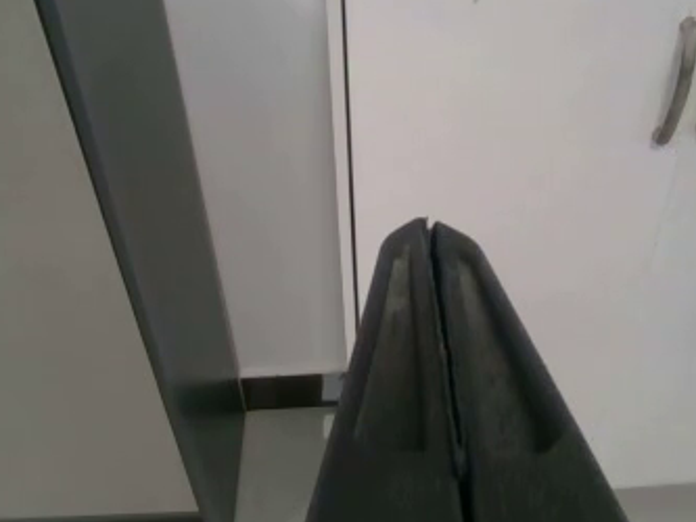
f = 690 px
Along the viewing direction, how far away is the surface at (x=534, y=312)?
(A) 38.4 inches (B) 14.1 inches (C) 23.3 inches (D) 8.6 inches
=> C
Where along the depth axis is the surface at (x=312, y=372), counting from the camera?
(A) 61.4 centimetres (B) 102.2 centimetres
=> B
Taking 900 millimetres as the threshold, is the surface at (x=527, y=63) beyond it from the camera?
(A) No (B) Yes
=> A
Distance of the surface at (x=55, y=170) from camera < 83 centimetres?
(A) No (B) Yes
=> B
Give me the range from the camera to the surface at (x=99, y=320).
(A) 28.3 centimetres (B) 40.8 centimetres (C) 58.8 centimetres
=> C
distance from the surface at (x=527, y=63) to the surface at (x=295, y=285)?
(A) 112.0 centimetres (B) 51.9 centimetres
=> B
